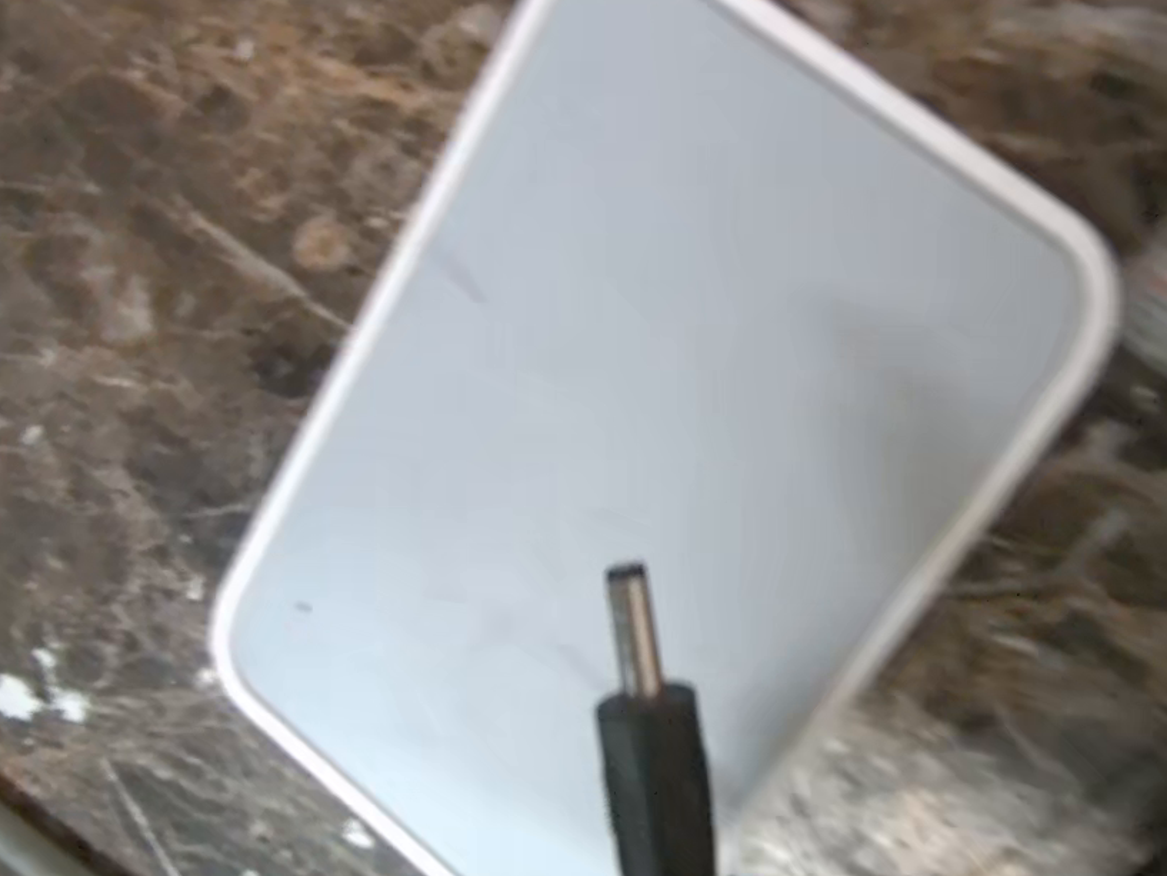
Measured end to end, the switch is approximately 10 cm.
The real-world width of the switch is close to 7 cm.
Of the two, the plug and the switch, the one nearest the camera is the plug.
